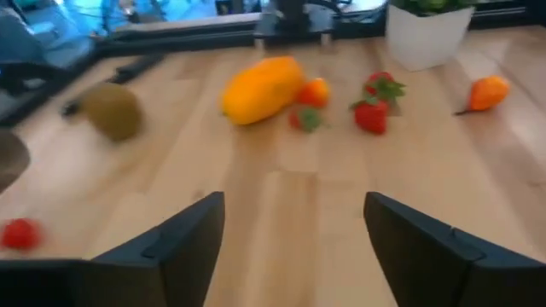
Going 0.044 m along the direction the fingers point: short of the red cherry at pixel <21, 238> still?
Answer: yes
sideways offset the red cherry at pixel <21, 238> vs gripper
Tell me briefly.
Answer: It's 0.218 m to the left.
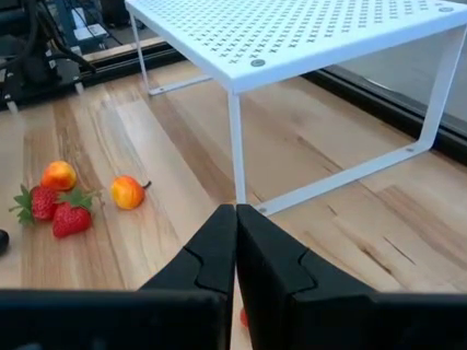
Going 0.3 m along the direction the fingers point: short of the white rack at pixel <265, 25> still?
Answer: no
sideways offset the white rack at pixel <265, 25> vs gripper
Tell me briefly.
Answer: It's 0.043 m to the right.
